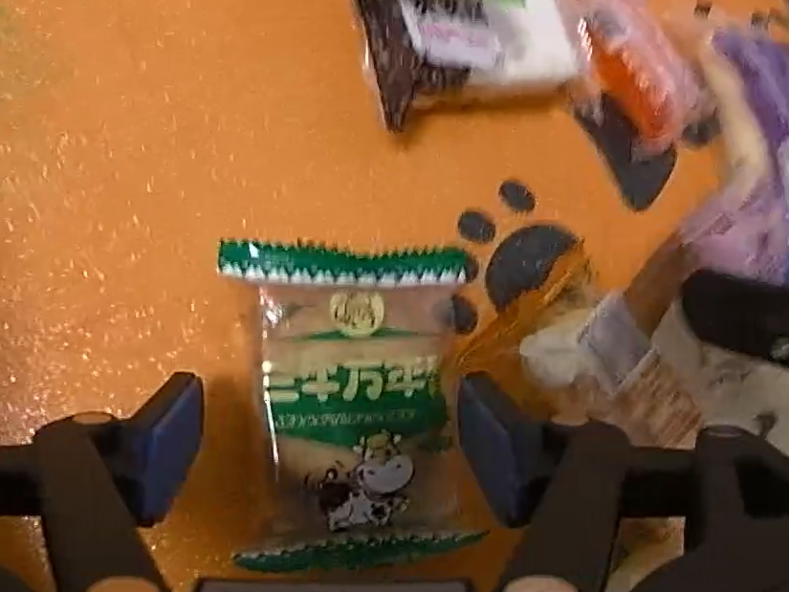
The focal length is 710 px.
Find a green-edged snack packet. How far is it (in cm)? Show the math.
Position in the image: (352, 328)
Endpoints: (342, 249), (358, 567)
Apparent span = sqrt((358 - 342)^2 + (567 - 249)^2) = 318 px
Physical span: about 7.6 cm
Distance = focal length * physical span / apparent span = 710 * 7.6 / 318 = 17.0 cm
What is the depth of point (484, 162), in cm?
21.8
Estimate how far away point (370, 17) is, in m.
0.20
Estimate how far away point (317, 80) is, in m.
0.22
